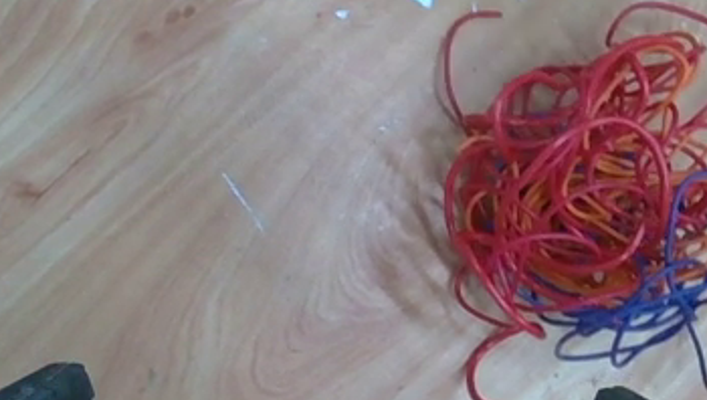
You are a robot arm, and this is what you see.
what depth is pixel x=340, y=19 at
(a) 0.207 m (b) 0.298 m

(b) 0.298 m

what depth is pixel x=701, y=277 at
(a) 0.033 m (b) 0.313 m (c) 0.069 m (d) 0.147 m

(b) 0.313 m

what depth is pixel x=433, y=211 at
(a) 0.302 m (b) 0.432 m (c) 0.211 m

(a) 0.302 m

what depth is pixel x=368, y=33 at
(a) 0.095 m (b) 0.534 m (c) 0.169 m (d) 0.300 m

(d) 0.300 m

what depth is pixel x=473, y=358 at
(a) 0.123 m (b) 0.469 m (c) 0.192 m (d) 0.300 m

(d) 0.300 m

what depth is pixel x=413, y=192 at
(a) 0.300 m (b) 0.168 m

(a) 0.300 m

